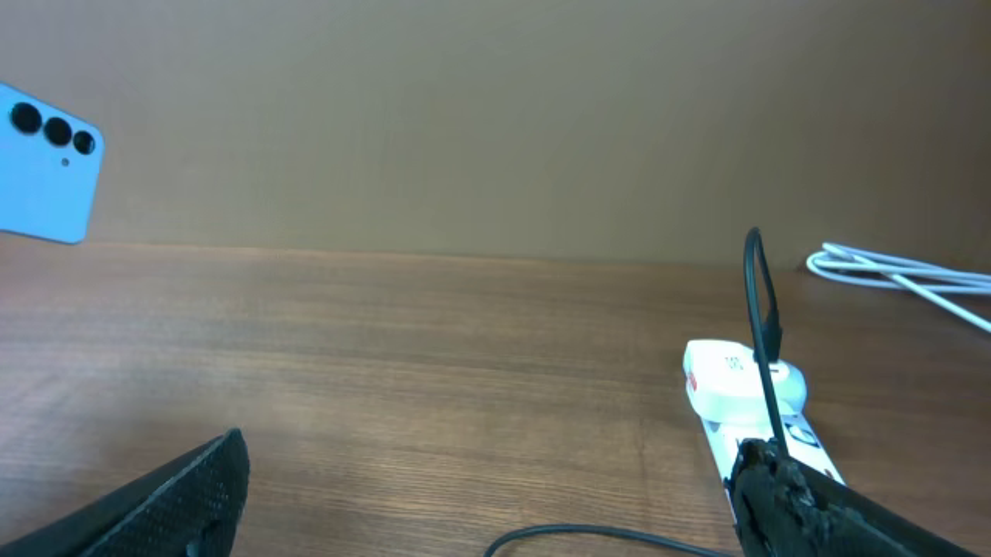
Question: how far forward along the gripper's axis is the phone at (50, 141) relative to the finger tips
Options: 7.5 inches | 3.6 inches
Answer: 7.5 inches

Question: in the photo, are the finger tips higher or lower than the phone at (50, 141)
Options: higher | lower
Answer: lower

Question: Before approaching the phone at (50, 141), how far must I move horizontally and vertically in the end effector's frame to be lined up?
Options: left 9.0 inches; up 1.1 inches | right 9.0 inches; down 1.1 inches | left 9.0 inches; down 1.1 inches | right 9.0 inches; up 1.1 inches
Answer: left 9.0 inches; up 1.1 inches

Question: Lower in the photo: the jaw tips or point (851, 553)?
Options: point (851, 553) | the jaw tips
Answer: point (851, 553)

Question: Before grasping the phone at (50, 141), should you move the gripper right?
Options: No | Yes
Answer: No

